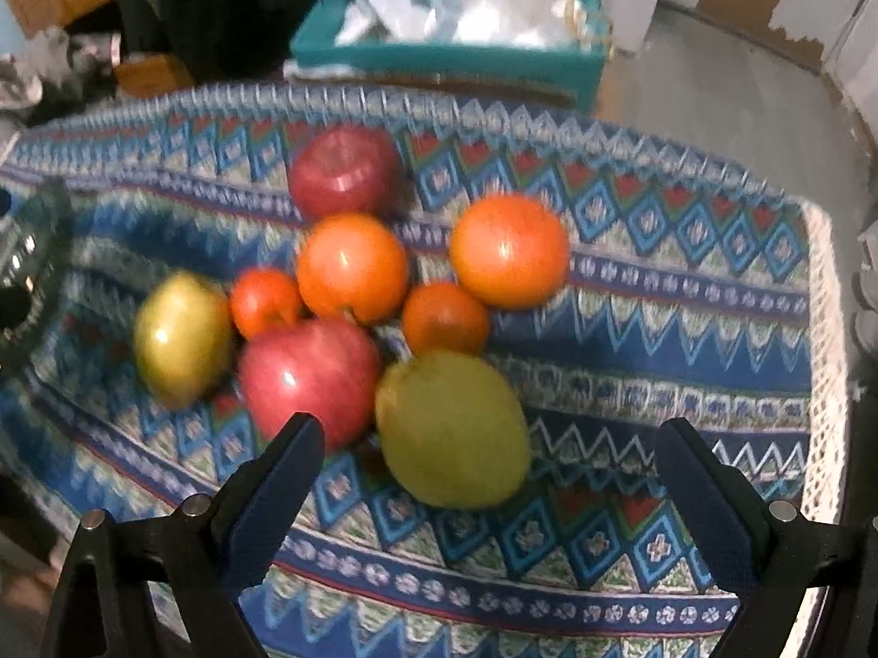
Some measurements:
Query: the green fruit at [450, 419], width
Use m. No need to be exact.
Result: Roughly 0.06 meters.
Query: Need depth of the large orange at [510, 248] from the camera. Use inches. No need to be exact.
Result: It's roughly 8 inches from the lens.
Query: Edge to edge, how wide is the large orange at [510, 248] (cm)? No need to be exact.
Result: I'd estimate 6 centimeters.
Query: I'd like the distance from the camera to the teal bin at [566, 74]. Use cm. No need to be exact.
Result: 38 centimeters or so.
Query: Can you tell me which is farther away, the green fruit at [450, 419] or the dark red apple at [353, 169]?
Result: The dark red apple, by depth.
